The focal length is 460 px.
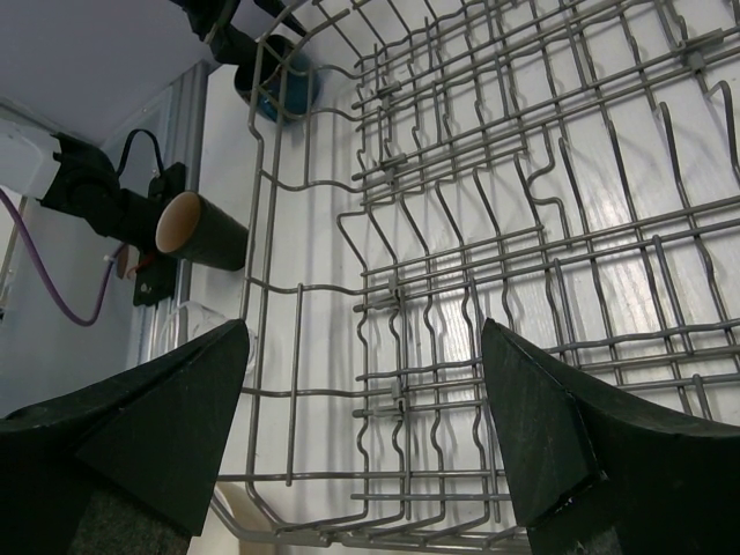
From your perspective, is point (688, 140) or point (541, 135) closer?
point (688, 140)

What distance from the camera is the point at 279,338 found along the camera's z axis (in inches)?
16.71

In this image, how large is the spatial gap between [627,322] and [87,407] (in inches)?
10.96

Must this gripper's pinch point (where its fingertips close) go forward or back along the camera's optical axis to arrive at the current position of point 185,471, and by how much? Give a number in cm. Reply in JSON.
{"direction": "back", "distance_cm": 4.6}

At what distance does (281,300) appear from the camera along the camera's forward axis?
17.31 inches

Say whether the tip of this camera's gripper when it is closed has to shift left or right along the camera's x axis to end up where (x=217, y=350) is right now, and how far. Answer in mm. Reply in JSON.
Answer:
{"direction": "left", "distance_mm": 38}

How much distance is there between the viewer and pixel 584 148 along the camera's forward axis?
12.73 inches

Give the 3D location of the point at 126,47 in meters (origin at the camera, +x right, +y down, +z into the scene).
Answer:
(-0.379, -0.341, 0.675)

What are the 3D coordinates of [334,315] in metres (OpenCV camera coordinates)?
(-0.039, 0.035, 0.397)

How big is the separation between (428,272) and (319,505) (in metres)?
0.197

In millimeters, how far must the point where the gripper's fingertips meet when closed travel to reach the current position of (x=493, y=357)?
43

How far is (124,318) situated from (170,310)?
10.2cm

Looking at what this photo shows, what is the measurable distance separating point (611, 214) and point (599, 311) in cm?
6.7

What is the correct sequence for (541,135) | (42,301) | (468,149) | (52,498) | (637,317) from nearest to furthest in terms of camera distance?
(52,498)
(637,317)
(541,135)
(468,149)
(42,301)

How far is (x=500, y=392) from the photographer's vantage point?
12.4 cm

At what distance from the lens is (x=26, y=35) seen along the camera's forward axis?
64.1 cm

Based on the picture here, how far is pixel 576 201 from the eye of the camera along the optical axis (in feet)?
1.031

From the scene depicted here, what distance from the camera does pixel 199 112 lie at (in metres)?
0.660

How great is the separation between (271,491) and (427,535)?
156mm

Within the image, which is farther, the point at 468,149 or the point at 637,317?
the point at 468,149

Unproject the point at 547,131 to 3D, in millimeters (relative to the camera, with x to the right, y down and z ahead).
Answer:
(128, -109, 344)

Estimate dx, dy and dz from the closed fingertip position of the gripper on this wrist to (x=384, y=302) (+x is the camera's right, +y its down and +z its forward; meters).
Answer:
(0.010, 0.004, 0.220)

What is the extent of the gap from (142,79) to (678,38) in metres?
0.734

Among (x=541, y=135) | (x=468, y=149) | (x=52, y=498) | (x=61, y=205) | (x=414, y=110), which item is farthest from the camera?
(x=61, y=205)

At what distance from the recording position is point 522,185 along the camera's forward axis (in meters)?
0.340

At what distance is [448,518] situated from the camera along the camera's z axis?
0.943 ft

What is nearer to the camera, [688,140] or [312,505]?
[688,140]
